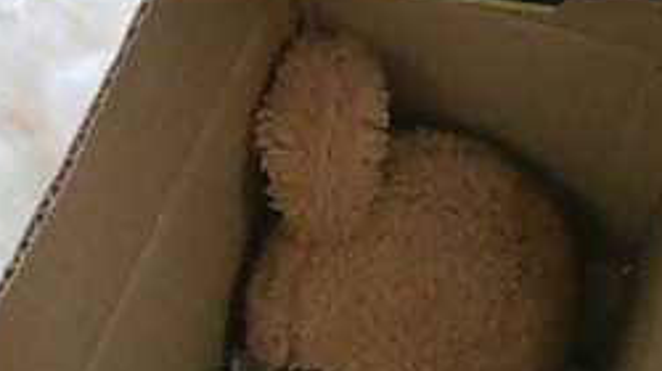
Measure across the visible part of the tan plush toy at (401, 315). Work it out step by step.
Actual span: about 10.5 cm
Opposite edges: (249, 279), (565, 354)
Span in the image = sqrt((565 - 249)^2 + (354 - 279)^2) = 325 px
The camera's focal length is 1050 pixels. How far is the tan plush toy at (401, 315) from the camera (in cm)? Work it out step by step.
Distance from the camera = focal length * actual span / span in the image = 1050 * 10.5 / 325 = 33.9 cm
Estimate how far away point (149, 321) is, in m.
0.29
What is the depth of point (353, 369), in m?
0.32
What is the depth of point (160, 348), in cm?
30.6
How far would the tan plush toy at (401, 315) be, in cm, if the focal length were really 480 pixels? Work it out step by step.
Distance from the camera = focal length * actual span / span in the image = 480 * 10.5 / 325 = 15.5 cm
